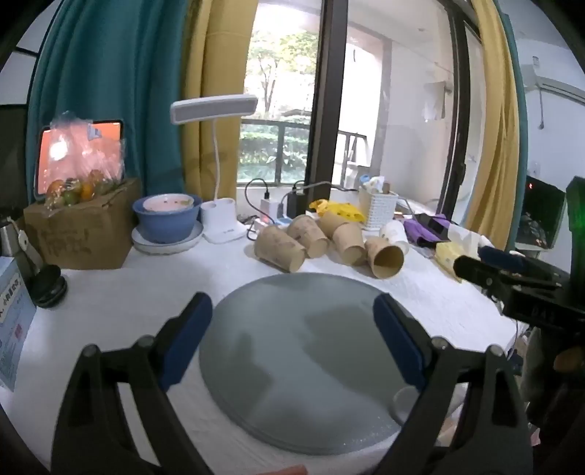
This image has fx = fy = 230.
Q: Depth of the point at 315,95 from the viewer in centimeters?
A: 61.5
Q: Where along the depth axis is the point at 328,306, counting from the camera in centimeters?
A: 33.2
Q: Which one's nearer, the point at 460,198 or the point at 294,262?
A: point at 294,262
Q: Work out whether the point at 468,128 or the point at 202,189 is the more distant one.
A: point at 468,128
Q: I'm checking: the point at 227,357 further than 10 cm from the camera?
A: Yes.
